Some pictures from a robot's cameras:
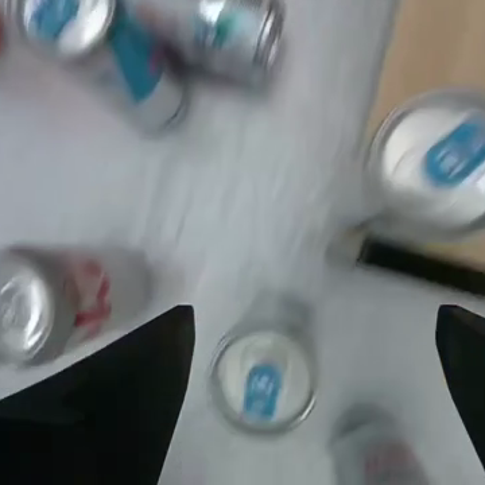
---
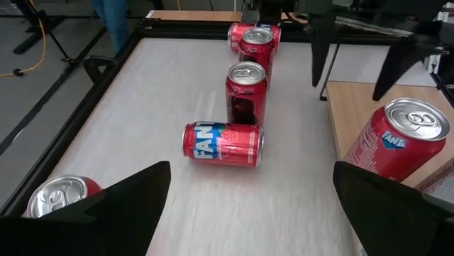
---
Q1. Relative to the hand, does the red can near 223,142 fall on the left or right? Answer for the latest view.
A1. Left.

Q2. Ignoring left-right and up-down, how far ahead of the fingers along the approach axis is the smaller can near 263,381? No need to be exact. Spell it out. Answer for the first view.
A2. Seven centimetres.

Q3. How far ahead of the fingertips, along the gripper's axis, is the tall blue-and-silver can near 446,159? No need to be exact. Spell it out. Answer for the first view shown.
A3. Five centimetres.

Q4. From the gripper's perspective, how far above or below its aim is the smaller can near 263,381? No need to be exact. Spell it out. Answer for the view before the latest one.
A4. Seven centimetres down.

